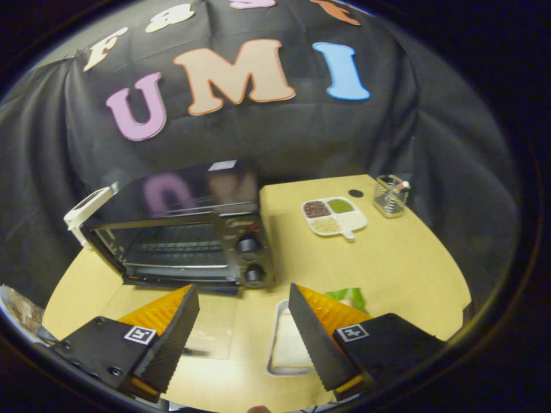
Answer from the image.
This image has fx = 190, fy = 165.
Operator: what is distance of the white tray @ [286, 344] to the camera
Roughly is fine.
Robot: Somewhere near 22 centimeters.
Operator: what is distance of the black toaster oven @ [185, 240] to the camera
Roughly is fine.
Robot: Somewhere near 40 centimeters.
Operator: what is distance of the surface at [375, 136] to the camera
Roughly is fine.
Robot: Somewhere near 66 centimeters.
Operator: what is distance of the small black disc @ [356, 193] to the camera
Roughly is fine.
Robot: Somewhere near 60 centimeters.
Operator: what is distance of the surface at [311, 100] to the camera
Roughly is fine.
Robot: Somewhere near 57 centimeters.
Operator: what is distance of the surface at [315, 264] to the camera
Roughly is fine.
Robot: Somewhere near 37 centimeters.
